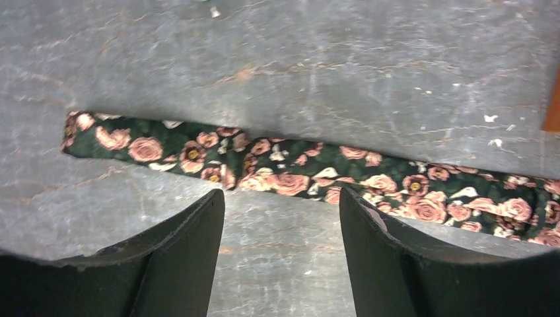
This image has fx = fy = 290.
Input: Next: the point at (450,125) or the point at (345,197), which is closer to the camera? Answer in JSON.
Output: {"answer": "point at (345,197)"}
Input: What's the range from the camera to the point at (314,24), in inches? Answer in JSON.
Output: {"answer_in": 9.7}
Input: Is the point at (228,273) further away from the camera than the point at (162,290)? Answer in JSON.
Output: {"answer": true}
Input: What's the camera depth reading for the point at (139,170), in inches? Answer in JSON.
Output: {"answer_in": 10.4}
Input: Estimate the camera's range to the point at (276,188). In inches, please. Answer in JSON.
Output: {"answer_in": 10.2}
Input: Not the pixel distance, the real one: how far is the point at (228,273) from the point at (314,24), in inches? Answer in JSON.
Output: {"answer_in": 9.7}
